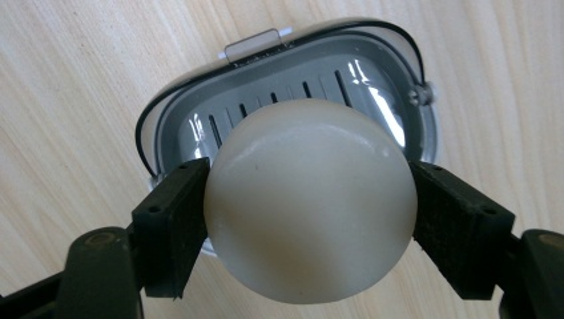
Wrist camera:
Depth difference? the open grey soap dish @ 399,85 vs. pixel 401,190. Report lengths in cm. Answer: Measured from the camera, the open grey soap dish @ 399,85 sits behind pixel 401,190 by 7.5 cm.
Which has the larger depth value, pixel 342,136 or pixel 111,72? Answer: Between pixel 111,72 and pixel 342,136, the one that lies farther from the camera is pixel 111,72.
How much distance lies between the cream soap bar @ 309,200 and the open grey soap dish @ 399,85, point to point? Report lengths in cm. Answer: The segment joining the cream soap bar @ 309,200 and the open grey soap dish @ 399,85 has a length of 10.9 cm.
How far does the camera sit from the cream soap bar @ 309,200? Report lengths in cm. Answer: From where the picture was taken, the cream soap bar @ 309,200 is about 7.9 cm away.
How far away from the viewer does pixel 422,194 sit? Report lengths in cm. Answer: Pixel 422,194 is at a depth of 8.6 cm.
